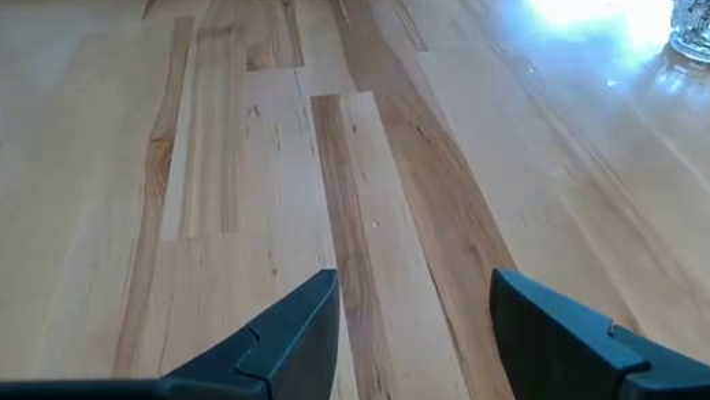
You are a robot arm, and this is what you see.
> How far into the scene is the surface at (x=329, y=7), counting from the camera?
41.2 centimeters
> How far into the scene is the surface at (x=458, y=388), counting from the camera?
17.7 centimeters
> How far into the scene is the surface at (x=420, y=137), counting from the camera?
28.5 centimeters
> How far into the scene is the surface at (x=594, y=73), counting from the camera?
33.6 centimeters
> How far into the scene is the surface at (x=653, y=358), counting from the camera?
6.0 centimeters
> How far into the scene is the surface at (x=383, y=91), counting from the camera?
32.1 centimeters
